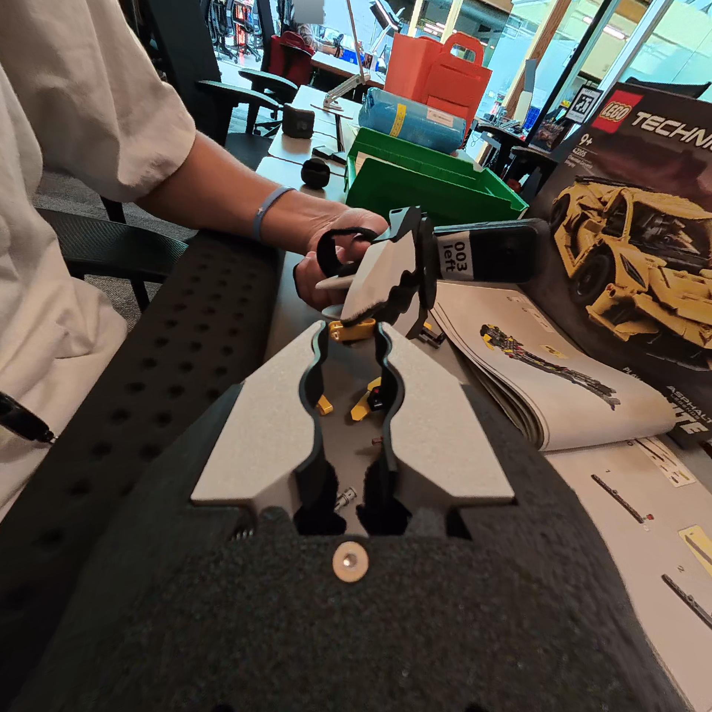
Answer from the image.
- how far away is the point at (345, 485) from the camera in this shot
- about 8.2in
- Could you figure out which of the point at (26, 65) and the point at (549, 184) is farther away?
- the point at (549, 184)
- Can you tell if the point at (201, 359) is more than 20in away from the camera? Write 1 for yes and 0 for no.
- 0
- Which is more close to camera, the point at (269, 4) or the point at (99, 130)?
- the point at (99, 130)
